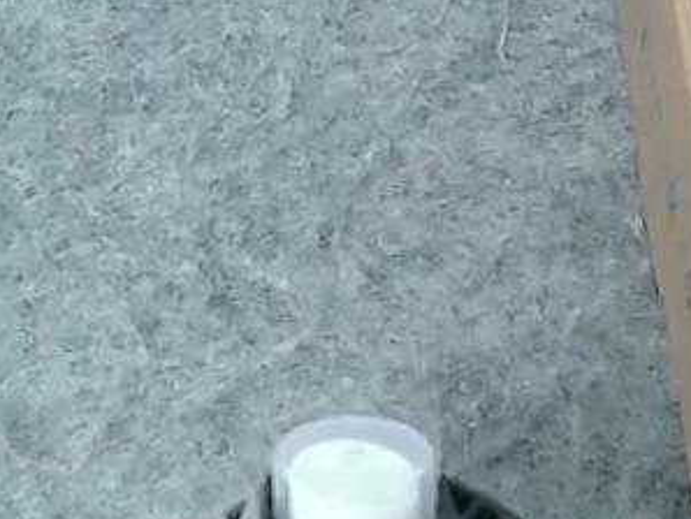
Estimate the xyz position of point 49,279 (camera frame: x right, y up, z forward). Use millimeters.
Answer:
(-82, -6, 299)

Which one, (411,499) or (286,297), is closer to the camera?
(411,499)

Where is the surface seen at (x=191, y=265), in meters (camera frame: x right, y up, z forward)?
(-0.043, -0.002, 0.295)

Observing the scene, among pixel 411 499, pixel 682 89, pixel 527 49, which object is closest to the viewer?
pixel 411 499

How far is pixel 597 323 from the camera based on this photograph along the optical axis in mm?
268

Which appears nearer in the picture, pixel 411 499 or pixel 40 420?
pixel 411 499

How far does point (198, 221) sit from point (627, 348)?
0.13 m

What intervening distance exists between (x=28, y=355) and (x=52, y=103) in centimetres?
8.9

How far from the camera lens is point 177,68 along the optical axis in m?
0.34

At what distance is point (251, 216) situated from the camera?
30.3 centimetres

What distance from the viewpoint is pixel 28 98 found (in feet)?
1.11

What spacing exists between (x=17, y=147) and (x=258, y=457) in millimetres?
133

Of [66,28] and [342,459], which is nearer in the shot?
[342,459]

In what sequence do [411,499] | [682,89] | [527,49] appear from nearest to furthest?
[411,499]
[682,89]
[527,49]

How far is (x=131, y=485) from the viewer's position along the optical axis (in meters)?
0.26

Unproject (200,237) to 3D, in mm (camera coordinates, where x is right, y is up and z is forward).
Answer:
(-41, 6, 301)

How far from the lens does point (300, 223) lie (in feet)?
0.98

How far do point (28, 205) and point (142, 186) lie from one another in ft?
0.11

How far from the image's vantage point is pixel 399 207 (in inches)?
11.75

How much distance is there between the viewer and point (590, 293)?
274 mm

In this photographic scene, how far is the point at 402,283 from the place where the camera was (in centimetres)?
28.3

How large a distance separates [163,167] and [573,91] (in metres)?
0.12

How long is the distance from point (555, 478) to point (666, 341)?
47 mm
